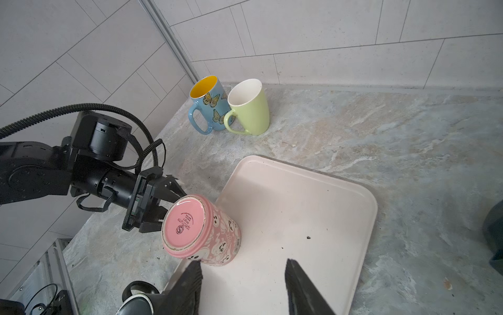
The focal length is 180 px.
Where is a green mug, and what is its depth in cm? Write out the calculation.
Pixel: (252, 120)
Opposite edges: (230, 107), (268, 107)
Size in pixels = 268 - 230 = 38 px
True size ~ 8.8 cm
Distance from the camera = focal length * true size / size in pixels = 180 * 8.8 / 38 = 41.7 cm
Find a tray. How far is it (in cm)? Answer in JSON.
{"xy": [285, 204], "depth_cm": 33.1}
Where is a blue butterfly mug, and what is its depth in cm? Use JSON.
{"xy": [208, 95], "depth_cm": 43.6}
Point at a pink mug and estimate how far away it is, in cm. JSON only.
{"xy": [201, 235], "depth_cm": 23.6}
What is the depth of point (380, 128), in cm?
33.5
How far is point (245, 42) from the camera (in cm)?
51.3
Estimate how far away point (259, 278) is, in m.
0.287
